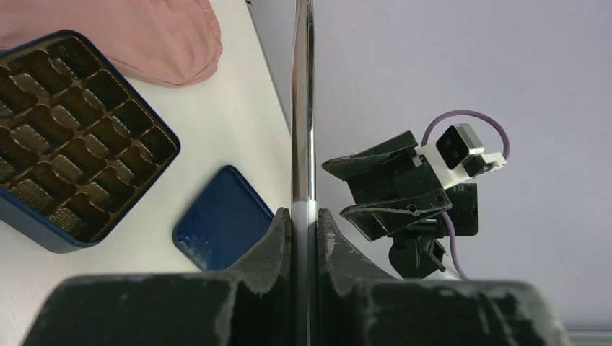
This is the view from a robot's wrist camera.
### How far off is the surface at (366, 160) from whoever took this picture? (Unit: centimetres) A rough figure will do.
It's roughly 36 centimetres from the lens.

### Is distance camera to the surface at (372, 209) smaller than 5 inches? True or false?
False.

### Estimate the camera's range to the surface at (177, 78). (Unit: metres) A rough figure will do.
I'd say 0.50 metres.

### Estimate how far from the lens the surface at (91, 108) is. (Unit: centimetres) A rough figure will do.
Roughly 35 centimetres from the viewpoint.

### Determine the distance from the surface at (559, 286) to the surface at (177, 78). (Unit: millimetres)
About 879 millimetres.

